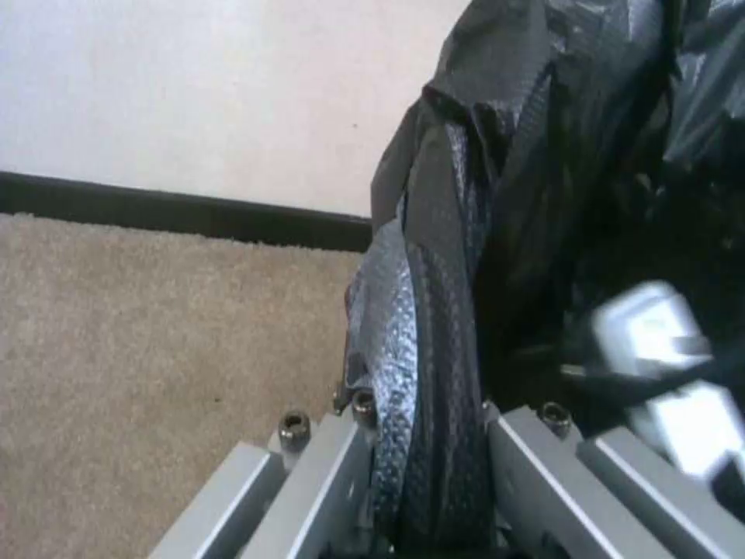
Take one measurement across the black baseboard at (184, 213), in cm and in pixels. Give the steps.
Actual size ≈ 5.0 cm
Edge pixels: (182, 232), (186, 195)
Size in pixels = √((186 − 182)² + (232 − 195)²) = 37 px
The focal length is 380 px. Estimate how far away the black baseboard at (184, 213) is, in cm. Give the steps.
Distance = focal length × actual size / size in pixels = 380 × 5.0 / 37 = 51.4 cm
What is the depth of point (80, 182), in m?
0.497
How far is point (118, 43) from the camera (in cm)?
40.2
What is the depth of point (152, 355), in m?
0.463
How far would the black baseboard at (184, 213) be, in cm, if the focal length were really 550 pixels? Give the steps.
Distance = focal length × actual size / size in pixels = 550 × 5.0 / 37 = 74.3 cm
